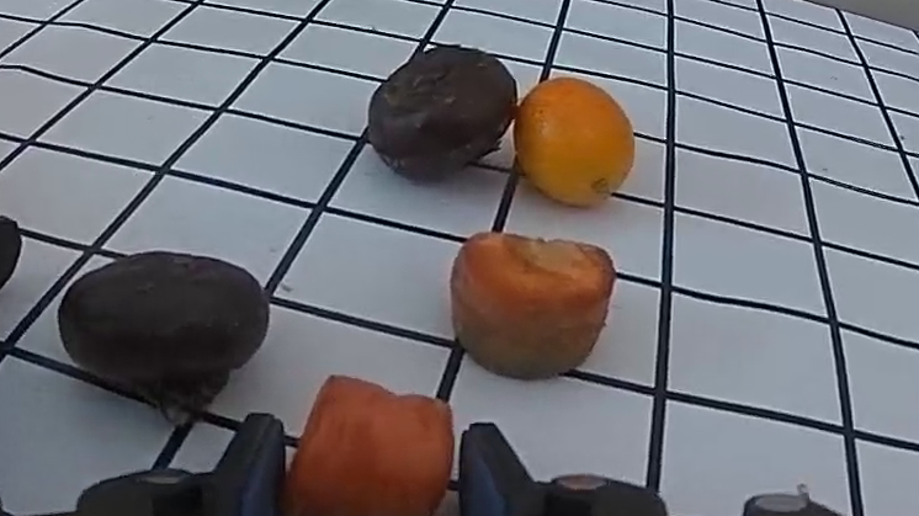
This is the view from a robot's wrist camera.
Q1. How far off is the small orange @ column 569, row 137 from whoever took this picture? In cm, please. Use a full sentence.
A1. From where the picture was taken, the small orange @ column 569, row 137 is about 24.2 centimeters away.

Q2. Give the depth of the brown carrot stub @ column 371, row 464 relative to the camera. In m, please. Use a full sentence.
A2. In this image, the depth of the brown carrot stub @ column 371, row 464 is roughly 0.134 meters.

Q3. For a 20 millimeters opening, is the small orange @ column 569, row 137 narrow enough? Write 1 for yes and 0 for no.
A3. 0

